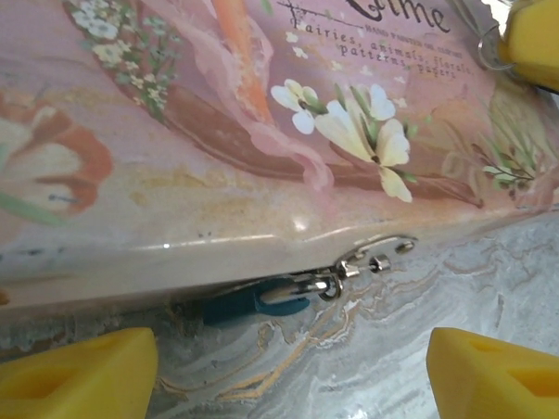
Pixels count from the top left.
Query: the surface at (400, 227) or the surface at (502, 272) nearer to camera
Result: the surface at (400, 227)
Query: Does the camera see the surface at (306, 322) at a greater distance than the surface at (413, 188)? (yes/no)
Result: yes
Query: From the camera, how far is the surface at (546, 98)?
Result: 14.6cm
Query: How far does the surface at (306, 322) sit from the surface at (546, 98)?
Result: 13.6cm
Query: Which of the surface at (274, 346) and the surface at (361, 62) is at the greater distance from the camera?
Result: the surface at (274, 346)
